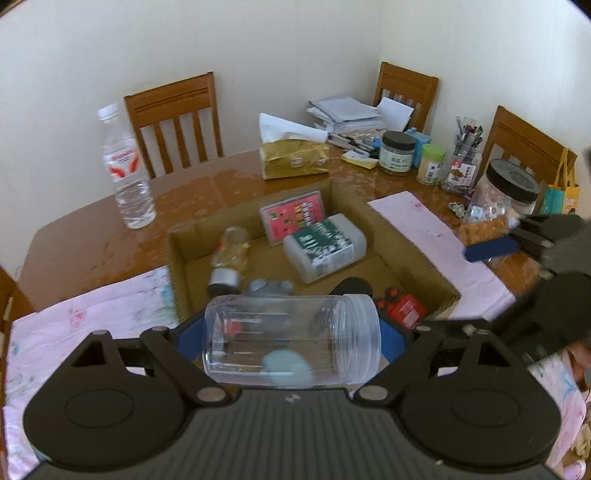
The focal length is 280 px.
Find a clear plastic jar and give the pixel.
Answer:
(291, 342)

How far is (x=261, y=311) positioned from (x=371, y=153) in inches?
21.17

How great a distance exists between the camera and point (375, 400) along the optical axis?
56 millimetres

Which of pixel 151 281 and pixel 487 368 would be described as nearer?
pixel 487 368

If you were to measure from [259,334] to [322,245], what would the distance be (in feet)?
0.618

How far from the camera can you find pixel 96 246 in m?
0.406

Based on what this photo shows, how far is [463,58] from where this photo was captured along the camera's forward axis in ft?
2.568

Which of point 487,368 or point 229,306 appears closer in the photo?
point 487,368

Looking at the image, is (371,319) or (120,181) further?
(120,181)

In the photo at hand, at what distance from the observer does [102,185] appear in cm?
102.7

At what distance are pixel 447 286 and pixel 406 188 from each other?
12.29 inches

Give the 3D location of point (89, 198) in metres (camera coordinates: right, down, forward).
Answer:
(-0.956, -0.233, 1.026)

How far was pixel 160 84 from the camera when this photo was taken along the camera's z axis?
2.934 ft

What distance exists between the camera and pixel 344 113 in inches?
44.10

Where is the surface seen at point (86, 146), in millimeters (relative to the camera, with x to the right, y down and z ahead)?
(-890, -439, 884)

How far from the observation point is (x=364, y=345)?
0.128 meters

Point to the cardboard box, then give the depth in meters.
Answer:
[417, 251], 0.275 meters

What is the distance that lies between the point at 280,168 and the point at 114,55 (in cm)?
93.4

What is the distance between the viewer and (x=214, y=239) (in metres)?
0.356
